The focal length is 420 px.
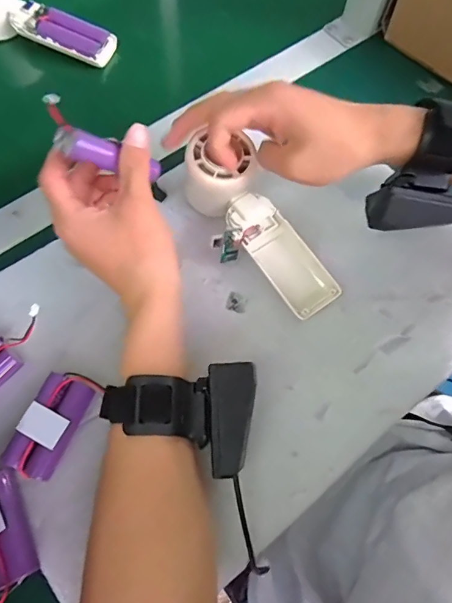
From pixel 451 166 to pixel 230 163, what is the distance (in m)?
0.152

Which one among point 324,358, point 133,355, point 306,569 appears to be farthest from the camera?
point 306,569

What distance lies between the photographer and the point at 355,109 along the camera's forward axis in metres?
0.283

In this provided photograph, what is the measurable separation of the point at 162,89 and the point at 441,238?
2.050 ft

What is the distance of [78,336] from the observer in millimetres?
319

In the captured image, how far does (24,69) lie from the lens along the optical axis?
46.7cm

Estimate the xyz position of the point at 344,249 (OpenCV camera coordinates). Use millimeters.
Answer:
(99, -44, 356)

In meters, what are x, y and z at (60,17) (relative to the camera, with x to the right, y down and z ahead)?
(-0.174, -0.298, 0.436)

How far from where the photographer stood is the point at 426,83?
0.448m

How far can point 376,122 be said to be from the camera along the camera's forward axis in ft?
0.920

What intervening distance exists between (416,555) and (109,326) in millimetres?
256

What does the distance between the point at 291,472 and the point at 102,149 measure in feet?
0.828

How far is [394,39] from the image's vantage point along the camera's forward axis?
0.451 m

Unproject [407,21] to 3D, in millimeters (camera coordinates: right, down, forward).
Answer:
(182, -281, 427)

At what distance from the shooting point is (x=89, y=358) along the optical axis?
313mm

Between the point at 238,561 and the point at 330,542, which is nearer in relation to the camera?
the point at 238,561

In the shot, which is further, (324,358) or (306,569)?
(306,569)

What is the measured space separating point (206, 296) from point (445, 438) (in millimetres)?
273

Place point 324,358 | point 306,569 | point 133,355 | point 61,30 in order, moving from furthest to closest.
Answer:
point 61,30, point 306,569, point 324,358, point 133,355

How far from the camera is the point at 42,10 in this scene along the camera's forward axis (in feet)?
1.435

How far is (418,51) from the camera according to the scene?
444 millimetres

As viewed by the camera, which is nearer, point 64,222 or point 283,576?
point 64,222

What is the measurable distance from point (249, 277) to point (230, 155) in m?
0.100
